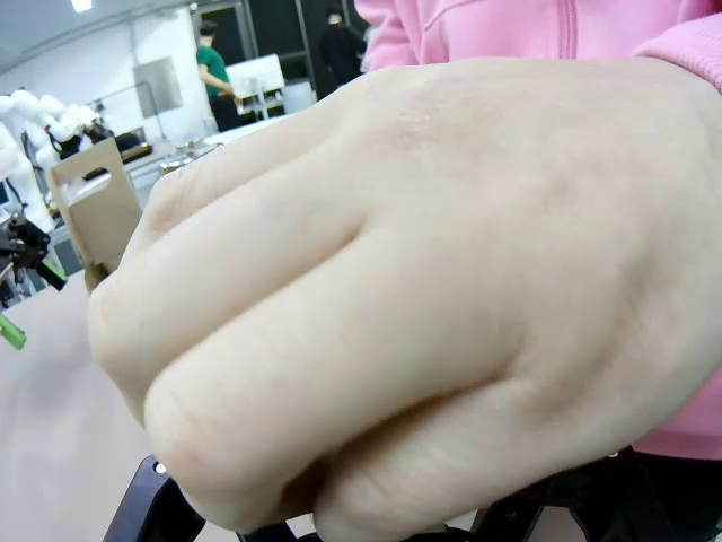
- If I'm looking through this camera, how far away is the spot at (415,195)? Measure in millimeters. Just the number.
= 64
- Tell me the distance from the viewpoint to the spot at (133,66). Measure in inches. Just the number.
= 184.7
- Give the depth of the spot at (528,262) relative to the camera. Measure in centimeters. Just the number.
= 6.1
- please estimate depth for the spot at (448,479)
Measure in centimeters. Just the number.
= 6.3
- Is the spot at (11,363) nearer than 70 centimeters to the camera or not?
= yes
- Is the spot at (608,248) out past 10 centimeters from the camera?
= no
